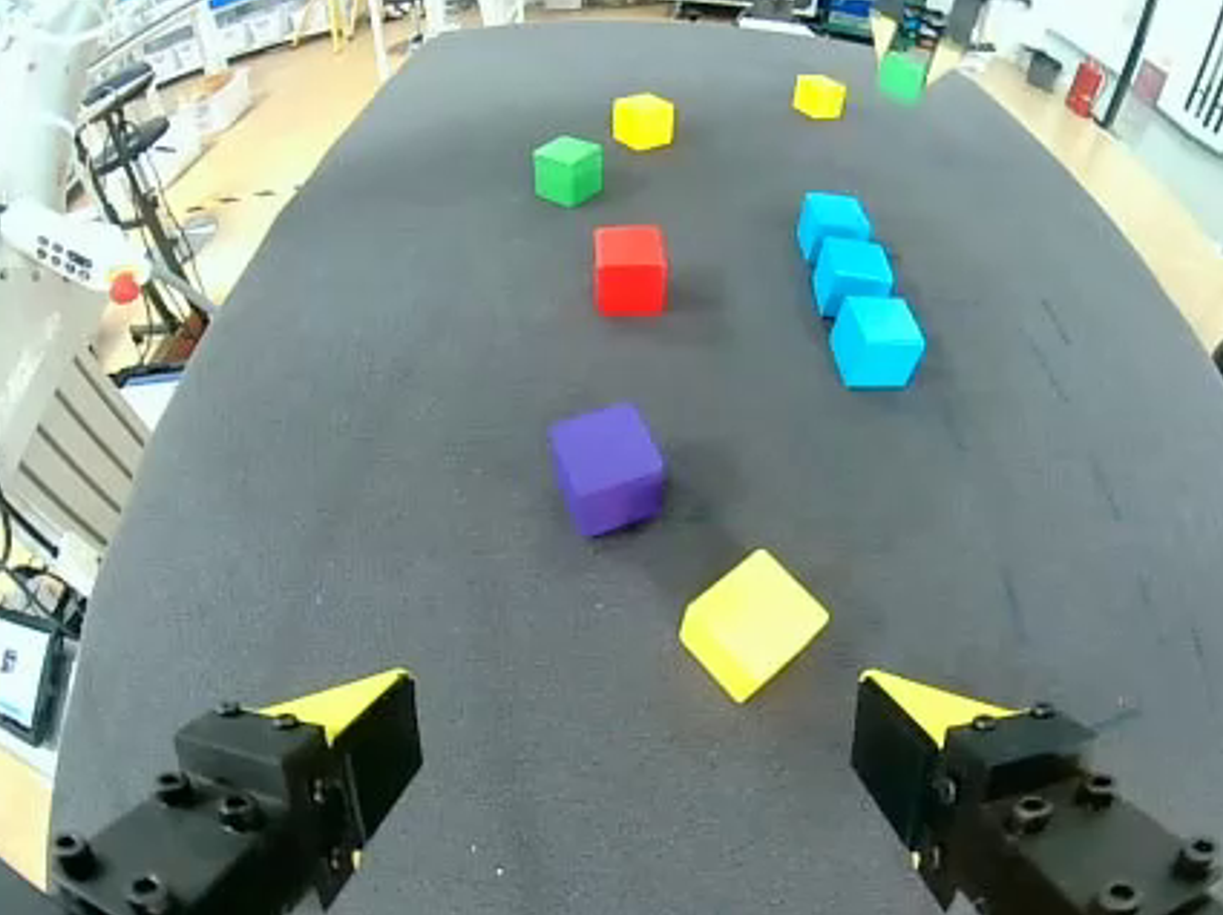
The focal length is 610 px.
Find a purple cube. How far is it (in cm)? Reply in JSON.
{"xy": [605, 470], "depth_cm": 19.1}
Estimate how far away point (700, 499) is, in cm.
22.2
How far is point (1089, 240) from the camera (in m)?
0.375
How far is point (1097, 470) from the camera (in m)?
0.241
